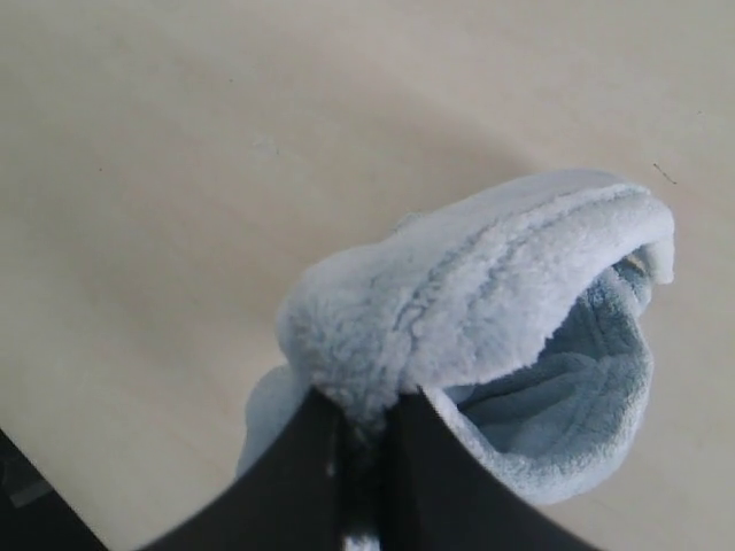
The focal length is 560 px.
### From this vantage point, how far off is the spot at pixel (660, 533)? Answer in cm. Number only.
36.0

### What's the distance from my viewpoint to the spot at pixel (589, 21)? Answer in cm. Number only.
48.6

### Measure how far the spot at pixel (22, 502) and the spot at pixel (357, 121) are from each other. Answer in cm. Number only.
39.2

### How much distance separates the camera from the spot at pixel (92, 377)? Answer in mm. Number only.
436

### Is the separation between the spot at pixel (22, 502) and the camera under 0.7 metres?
Yes.

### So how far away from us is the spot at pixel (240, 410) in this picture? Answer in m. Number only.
0.416

